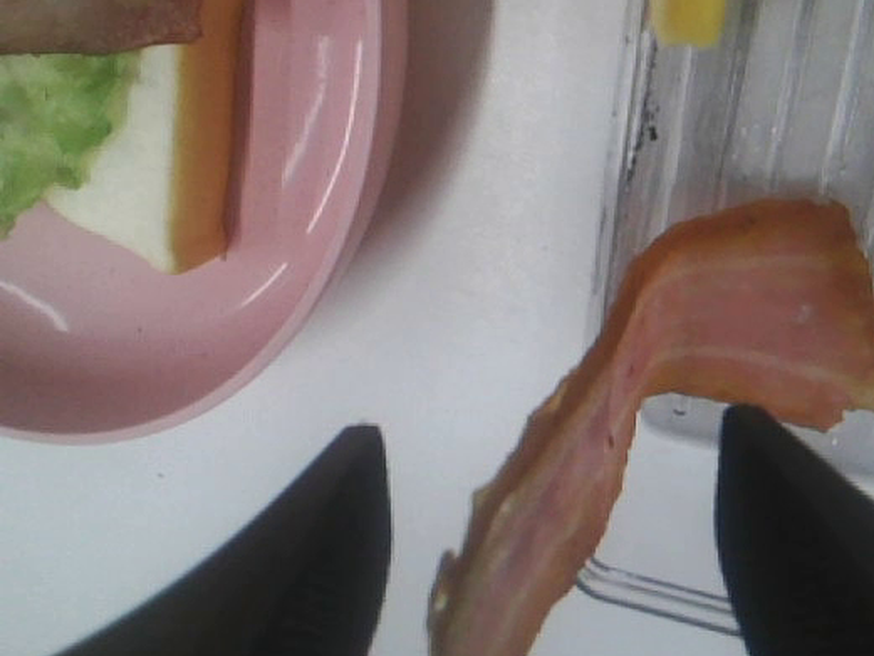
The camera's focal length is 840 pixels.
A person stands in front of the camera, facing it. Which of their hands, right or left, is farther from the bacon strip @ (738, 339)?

right

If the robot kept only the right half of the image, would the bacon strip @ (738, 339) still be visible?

yes

